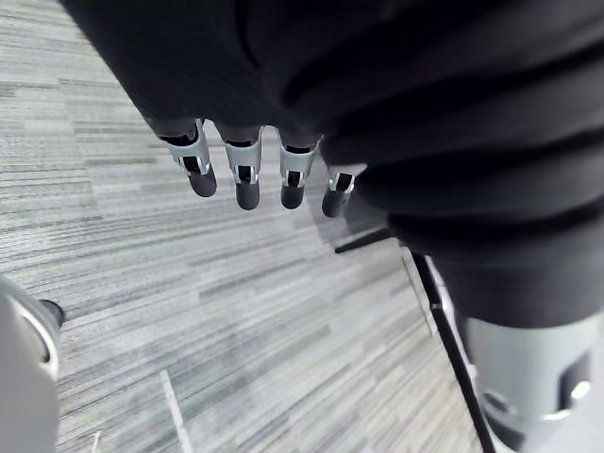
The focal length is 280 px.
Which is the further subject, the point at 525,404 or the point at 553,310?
the point at 525,404

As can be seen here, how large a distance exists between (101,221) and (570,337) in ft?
2.08

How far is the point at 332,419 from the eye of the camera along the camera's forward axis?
0.70m

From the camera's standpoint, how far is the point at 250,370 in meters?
0.61

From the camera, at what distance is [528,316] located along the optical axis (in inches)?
2.94

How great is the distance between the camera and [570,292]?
0.223 ft

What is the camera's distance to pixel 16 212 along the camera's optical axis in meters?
0.45

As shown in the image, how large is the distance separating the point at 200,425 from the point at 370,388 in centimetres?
45.5

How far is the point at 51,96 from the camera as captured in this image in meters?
0.52

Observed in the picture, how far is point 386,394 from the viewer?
0.81 m

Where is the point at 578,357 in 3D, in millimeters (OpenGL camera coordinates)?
(76, -35, -80)

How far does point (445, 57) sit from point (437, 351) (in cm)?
112.2

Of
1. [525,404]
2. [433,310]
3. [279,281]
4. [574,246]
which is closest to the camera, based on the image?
[574,246]

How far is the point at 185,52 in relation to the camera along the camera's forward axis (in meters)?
0.07

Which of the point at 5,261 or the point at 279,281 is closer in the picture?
the point at 5,261

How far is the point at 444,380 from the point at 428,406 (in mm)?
122

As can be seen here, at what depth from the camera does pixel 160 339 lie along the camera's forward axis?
0.53m

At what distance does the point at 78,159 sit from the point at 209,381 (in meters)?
0.48

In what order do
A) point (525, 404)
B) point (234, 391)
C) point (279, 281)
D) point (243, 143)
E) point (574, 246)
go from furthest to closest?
point (279, 281) > point (234, 391) > point (243, 143) > point (525, 404) > point (574, 246)

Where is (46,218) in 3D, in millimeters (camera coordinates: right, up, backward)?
(-439, 28, -475)

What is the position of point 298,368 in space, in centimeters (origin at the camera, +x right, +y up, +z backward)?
(-2.6, -31.8, -67.9)

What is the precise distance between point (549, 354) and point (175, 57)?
12.5cm
